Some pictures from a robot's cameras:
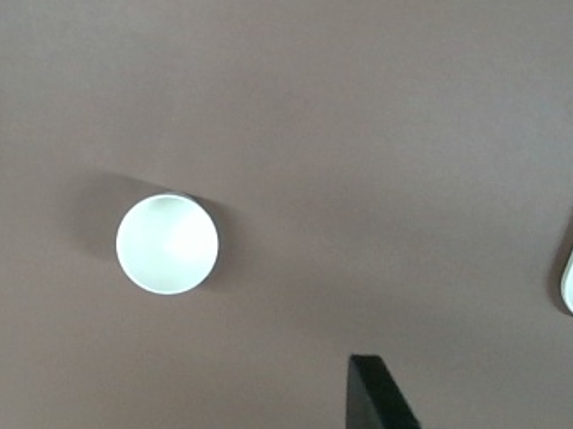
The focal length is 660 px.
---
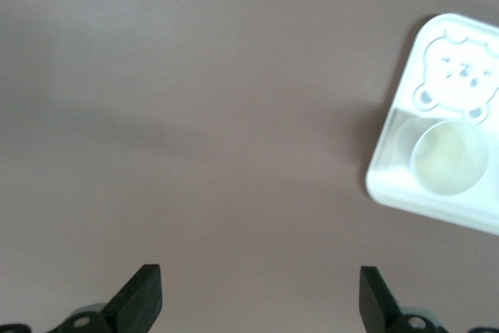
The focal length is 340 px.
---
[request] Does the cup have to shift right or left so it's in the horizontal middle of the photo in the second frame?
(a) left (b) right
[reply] (a)
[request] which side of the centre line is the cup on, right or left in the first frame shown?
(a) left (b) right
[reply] (a)
